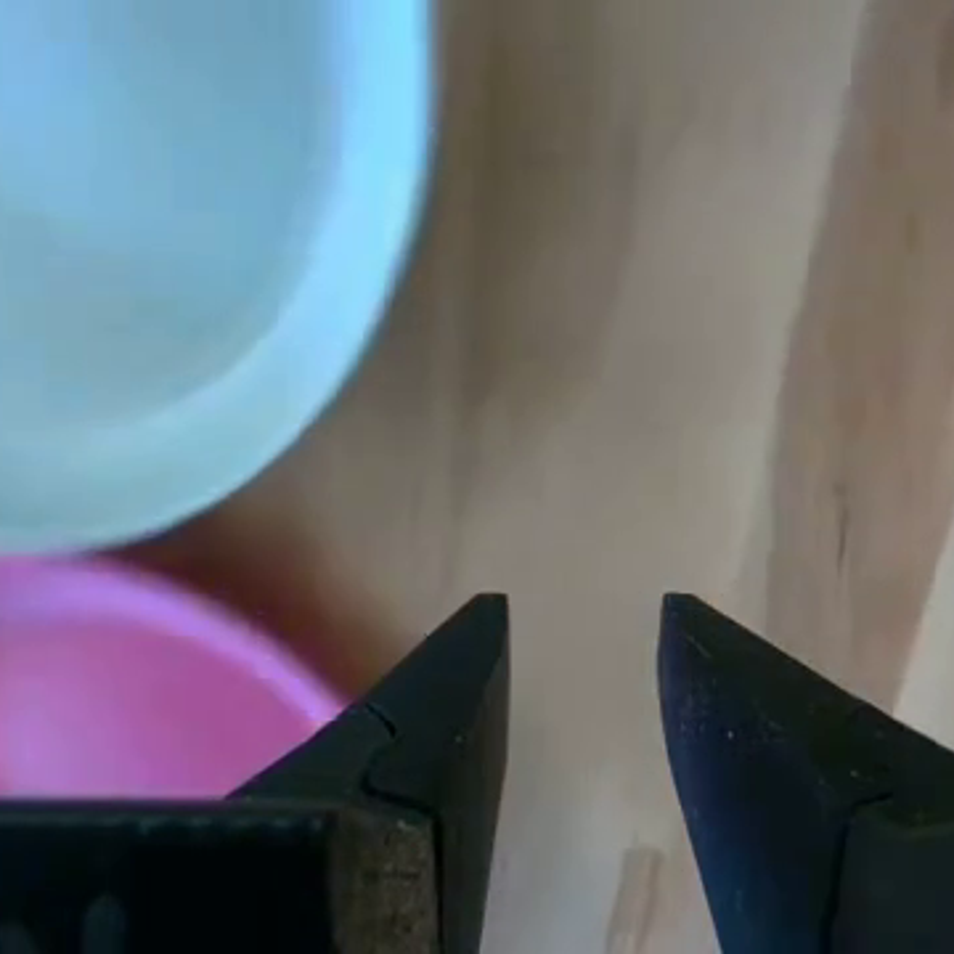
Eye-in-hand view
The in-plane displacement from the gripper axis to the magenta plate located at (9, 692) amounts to 5.9 in to the left and 3.0 in down.
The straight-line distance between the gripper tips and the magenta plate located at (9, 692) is 7.7 in.
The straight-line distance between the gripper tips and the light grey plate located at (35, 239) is 6.5 in.
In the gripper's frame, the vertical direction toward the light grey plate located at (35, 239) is up.
